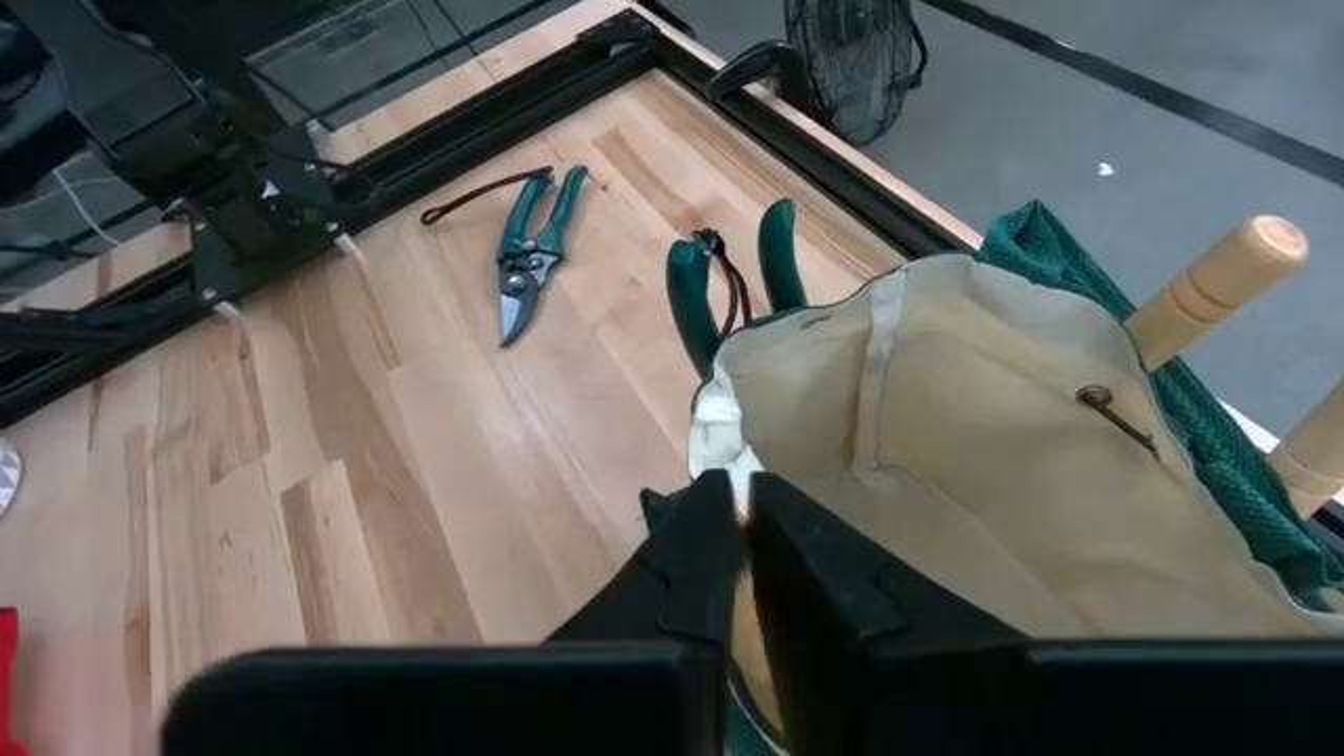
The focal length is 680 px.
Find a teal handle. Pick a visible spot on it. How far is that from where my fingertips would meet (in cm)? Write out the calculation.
Where the fingertips would meet: pixel (751, 495), depth ≈ 10.9 cm
Teal handle: pixel (786, 292), depth ≈ 22.7 cm
Ahead = object depth - fingertip depth = 22.7 - 10.9 = 11.8 cm
Right of the fingertips ≈ 2.3 cm
Down from the fingertips ≈ -4.7 cm
Total distance = sqrt(ahead^2 + right^2 + down^2) = sqrt(11.8^2 + 2.3^2 + (-4.7)^2) = 12.9 cm
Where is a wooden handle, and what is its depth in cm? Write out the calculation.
Position in the image: (1256, 253)
Edges: (1196, 260), (1233, 311)
Size in pixels = sqrt((1233 - 1196)^2 + (311 - 260)^2) = 63 px
Real size ≈ 1.7 cm
Distance from the camera = focal length * real size / size in pixels = 680 * 1.7 / 63 = 18.3 cm
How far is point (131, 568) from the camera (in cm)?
42.1
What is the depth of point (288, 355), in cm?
50.5
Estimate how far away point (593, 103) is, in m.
0.606
